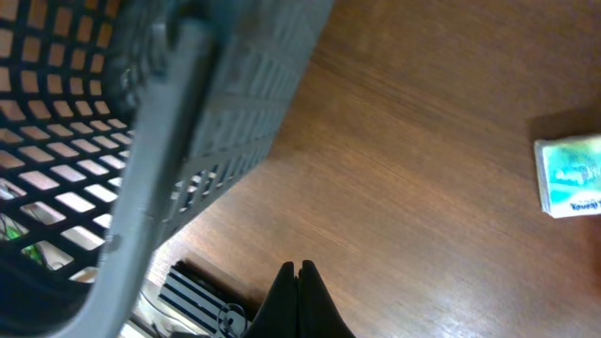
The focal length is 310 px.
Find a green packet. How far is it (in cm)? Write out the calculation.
Position in the image: (568, 156)
Edges: (567, 138), (574, 215)
Apparent size = √((574 - 567)² + (215 - 138)²) = 77 px
Actual size ≈ 7.5 cm
Depth = focal length · actual size / apparent size = 310 · 7.5 / 77 = 30.2 cm
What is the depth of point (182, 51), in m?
0.088
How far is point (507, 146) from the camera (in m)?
0.319
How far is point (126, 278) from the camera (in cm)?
11.0
